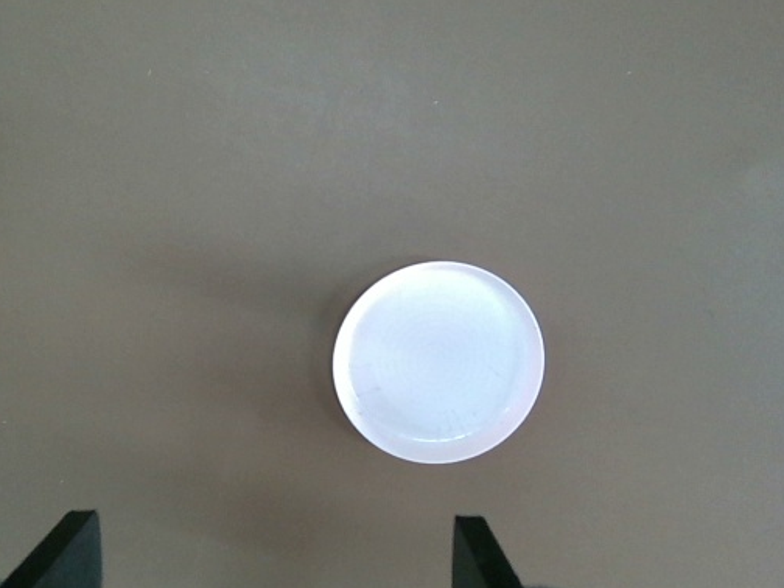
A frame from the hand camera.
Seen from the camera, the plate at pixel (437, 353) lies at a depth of 21.3 in.
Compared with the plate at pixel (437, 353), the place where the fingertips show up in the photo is lower.
